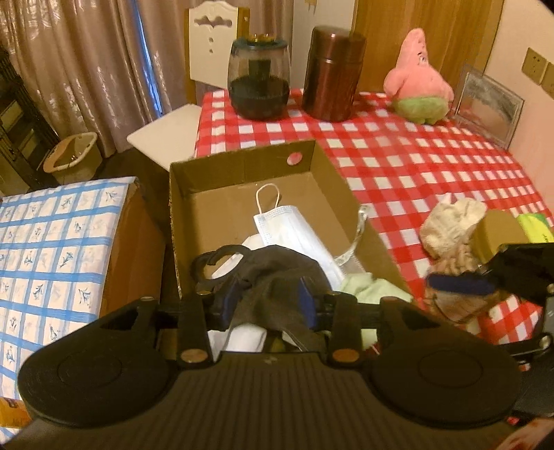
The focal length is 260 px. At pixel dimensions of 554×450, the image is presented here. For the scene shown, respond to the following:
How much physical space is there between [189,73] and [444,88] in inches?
43.32

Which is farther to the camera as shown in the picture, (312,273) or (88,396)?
(312,273)

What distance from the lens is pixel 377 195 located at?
392mm

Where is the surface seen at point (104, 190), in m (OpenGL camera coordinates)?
(-0.566, 0.100, -0.752)

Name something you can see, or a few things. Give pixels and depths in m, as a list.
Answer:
- dark cloth (277,277): 0.224 m
- box (242,166): 0.365 m
- mask (294,228): 0.298 m

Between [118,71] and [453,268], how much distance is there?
1.683 m

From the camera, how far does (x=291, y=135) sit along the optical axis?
47.4 centimetres

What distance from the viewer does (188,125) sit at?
1048 mm

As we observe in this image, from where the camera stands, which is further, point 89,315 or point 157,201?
point 157,201

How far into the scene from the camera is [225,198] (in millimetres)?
370

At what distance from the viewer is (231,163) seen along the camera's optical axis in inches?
14.01

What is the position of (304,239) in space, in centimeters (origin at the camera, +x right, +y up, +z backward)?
(3.9, -2.2, -29.0)

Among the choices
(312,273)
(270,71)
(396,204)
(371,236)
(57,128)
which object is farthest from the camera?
(57,128)

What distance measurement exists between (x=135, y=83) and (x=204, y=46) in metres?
0.579

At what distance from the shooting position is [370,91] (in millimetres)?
606

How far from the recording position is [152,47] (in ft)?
3.531

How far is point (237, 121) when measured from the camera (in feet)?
1.622

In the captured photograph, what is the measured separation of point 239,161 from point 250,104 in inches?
6.92
